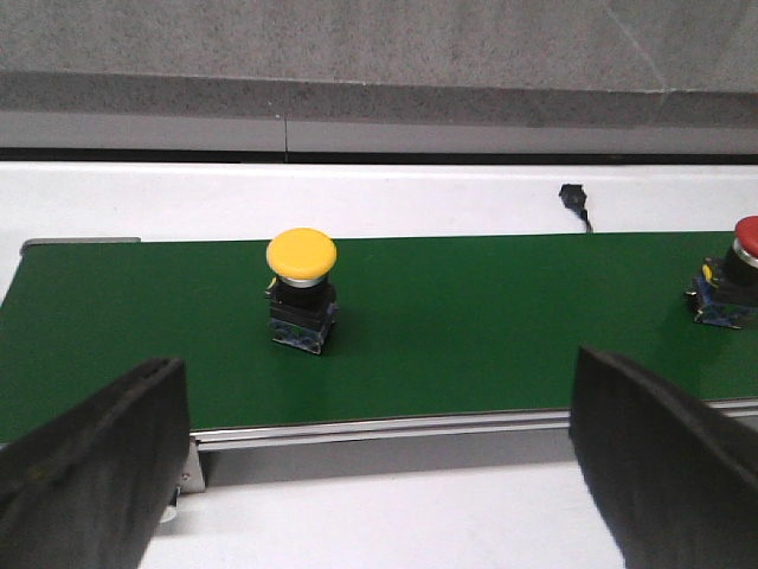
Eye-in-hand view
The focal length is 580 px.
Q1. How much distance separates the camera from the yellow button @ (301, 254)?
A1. It's roughly 31.2 cm from the lens.

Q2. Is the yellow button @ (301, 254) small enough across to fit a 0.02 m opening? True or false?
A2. false

